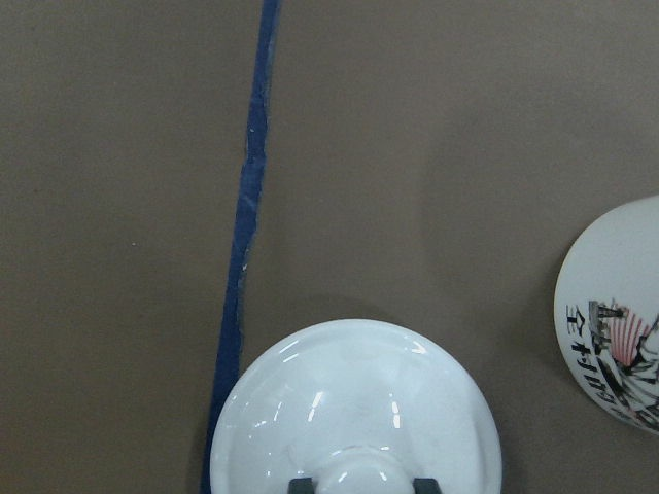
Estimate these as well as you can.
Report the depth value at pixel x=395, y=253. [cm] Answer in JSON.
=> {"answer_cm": 20.4}
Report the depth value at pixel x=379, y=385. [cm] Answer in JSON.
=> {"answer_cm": 17.6}
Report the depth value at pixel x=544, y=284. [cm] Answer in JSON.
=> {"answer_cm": 20.7}
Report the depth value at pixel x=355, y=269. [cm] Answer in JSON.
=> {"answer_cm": 20.2}
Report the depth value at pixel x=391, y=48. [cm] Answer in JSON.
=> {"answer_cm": 21.0}
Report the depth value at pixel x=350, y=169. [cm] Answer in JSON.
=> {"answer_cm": 20.5}
